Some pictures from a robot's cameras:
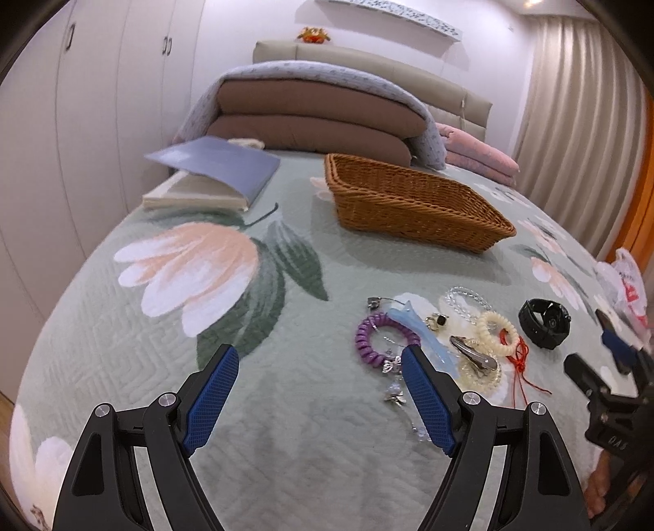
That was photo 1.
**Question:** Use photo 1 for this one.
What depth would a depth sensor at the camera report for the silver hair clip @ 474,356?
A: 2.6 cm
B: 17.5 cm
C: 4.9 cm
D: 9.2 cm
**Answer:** B

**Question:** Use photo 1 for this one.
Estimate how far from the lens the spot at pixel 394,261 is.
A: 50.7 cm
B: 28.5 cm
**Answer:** B

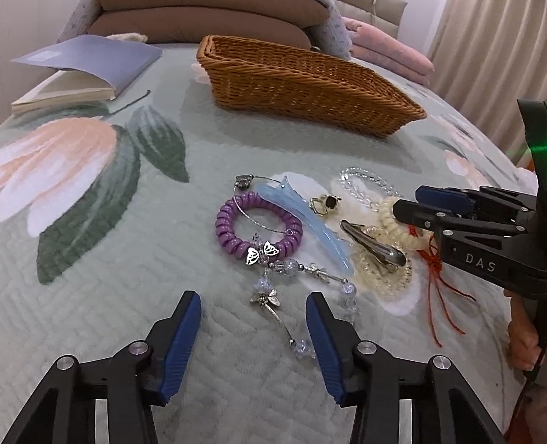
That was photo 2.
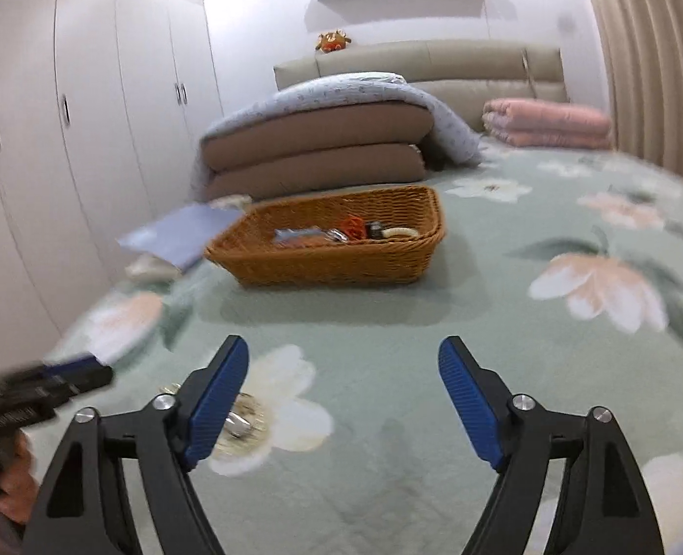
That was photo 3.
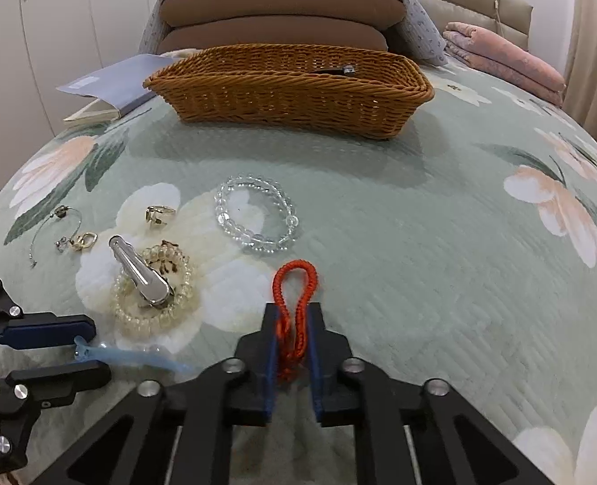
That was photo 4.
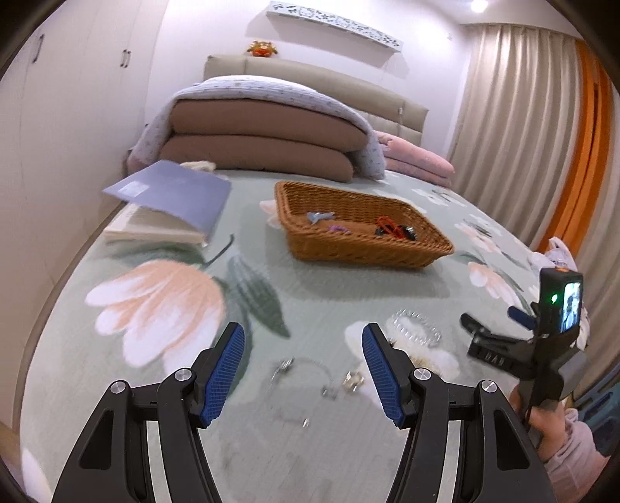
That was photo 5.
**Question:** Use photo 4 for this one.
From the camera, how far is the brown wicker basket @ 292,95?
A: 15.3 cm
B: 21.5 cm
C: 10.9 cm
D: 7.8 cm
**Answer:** B

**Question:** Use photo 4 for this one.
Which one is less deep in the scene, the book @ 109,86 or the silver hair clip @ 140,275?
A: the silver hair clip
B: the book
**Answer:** A

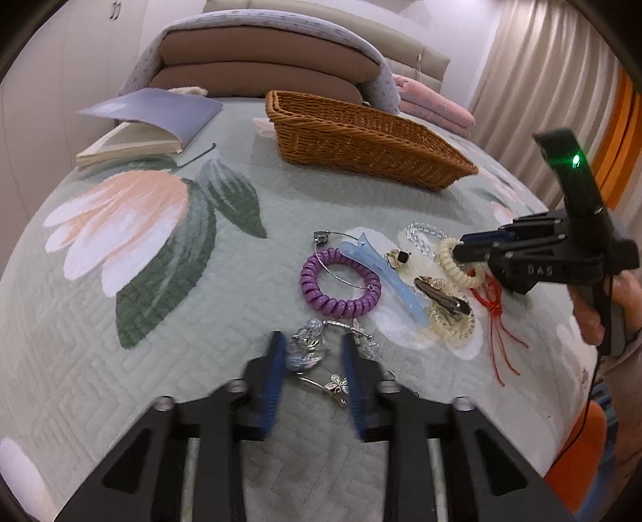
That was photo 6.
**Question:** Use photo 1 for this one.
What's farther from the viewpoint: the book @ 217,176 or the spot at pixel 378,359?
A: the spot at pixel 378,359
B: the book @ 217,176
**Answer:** B

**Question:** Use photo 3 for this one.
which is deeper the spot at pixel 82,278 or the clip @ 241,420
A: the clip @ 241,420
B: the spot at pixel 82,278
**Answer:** B

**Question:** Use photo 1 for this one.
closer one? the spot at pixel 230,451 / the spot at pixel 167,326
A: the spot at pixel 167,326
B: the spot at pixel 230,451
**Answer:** B

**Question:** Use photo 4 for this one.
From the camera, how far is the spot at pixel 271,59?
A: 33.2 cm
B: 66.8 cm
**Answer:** A

